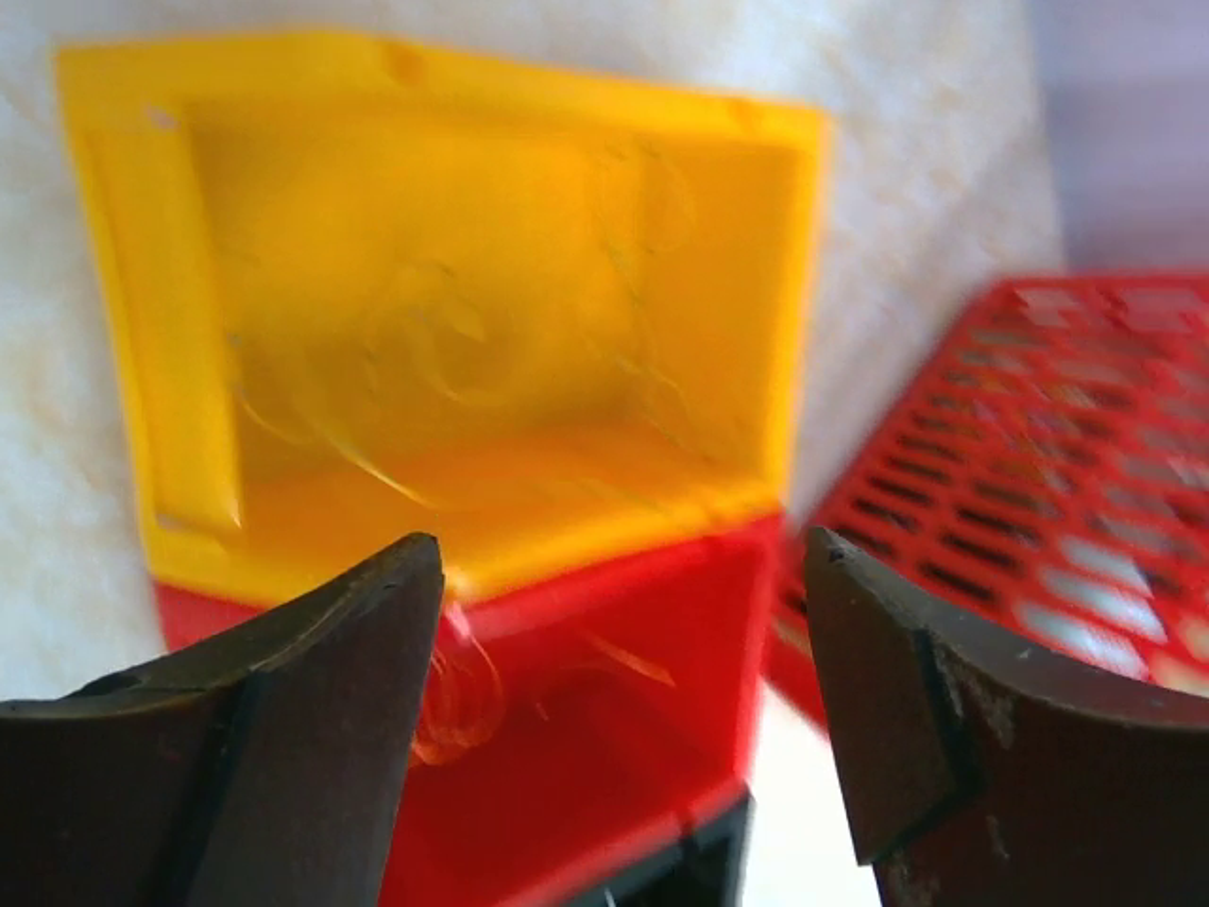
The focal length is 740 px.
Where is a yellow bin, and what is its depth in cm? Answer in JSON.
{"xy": [473, 303], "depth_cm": 24.1}
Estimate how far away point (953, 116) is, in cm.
35.8
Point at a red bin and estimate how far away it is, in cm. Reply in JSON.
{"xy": [605, 681], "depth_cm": 31.8}
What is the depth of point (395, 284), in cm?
22.5
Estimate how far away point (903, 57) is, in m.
0.326
